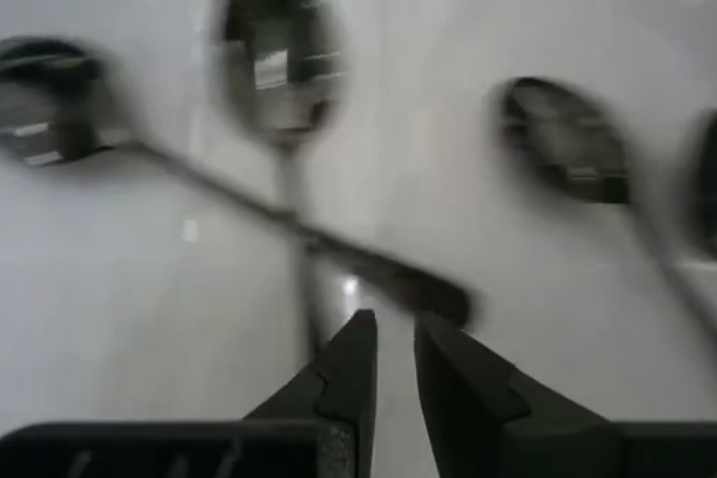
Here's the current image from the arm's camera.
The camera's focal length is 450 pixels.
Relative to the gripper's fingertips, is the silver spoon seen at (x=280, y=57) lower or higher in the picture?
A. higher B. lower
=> A
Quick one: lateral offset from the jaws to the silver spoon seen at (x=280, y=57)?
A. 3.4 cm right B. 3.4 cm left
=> B
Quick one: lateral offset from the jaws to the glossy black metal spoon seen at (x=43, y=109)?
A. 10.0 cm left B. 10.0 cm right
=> A
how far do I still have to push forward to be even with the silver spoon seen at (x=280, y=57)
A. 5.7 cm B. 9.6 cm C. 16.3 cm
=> A
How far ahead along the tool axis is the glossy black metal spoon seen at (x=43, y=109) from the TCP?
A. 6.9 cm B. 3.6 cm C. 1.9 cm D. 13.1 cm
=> B
